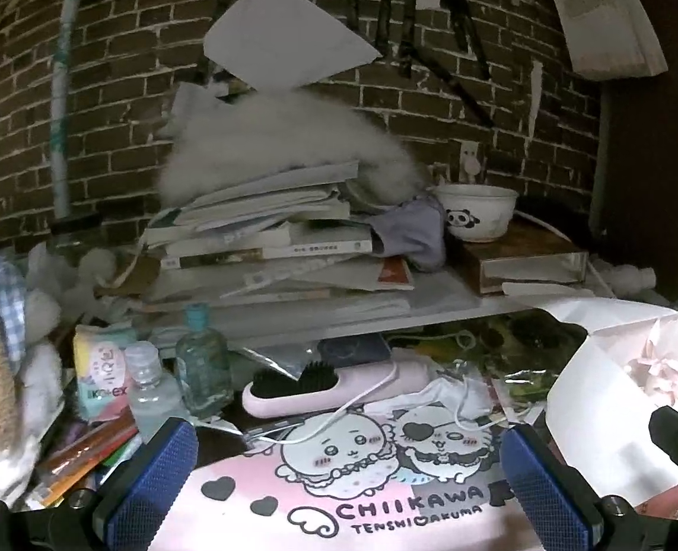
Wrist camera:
the depth at the point @ (102,372)? 29 cm
The raised shelf @ (405,301) is further than the surface at (632,408) by how much? 21 cm
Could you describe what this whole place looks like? It's a cluttered desk against a dark brick-patterned wall, with a pale raised shelf holding a stack of books and papers, a bowl and other odds and ends. Below the shelf are bottles, a brush, cables and packets, with a pink cartoon mat in front. Two blue-padded gripper fingers reach in from the bottom of the view.
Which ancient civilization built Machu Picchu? The Inca
Let me know how far beyond the panda bowl @ (476,209) the surface at (545,108) sits along the viewing direction. 25 cm
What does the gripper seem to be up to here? It seems to be held open over the cluttered desk, perhaps about to pick up or tidy something, though the exact task isn't clear.
Depth-wise, the pink hairbrush @ (334,387) or the surface at (99,142): which comes first? The pink hairbrush @ (334,387)
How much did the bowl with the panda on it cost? The photo doesn't show what the bowl cost, so I can't tell.
